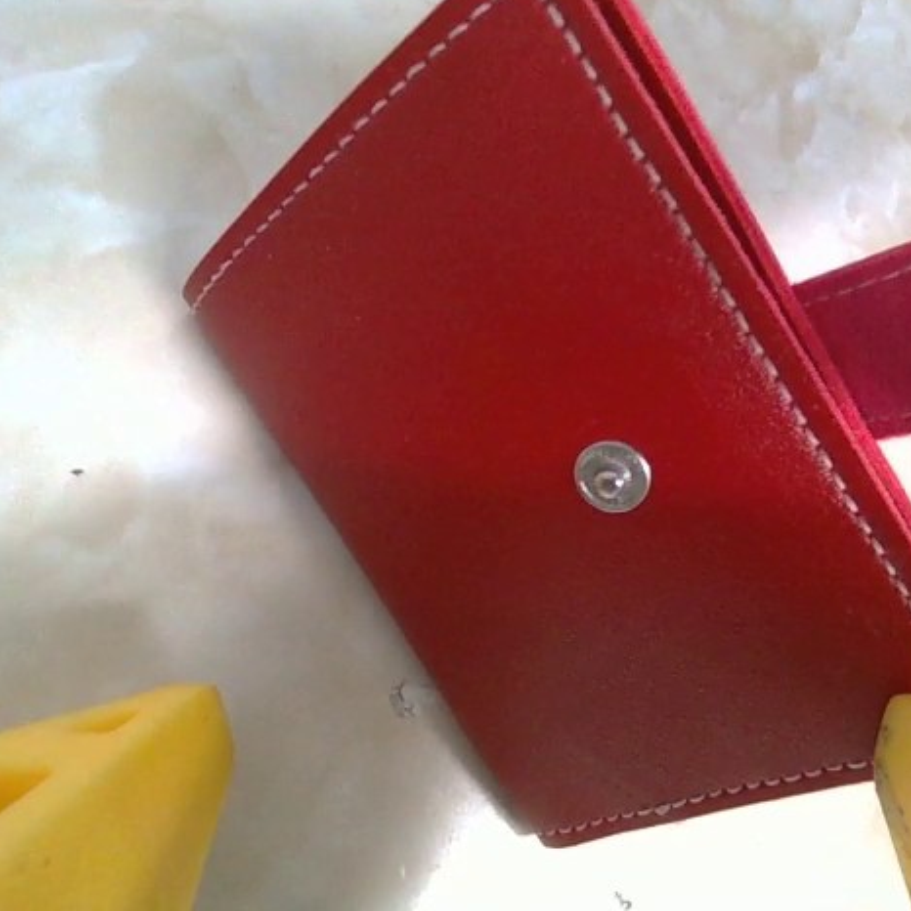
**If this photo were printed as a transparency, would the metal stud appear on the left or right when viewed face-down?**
left

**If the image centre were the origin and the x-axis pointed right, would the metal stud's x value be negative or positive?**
positive

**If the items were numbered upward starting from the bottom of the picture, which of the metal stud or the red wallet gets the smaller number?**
the metal stud

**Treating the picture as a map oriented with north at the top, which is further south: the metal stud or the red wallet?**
the metal stud

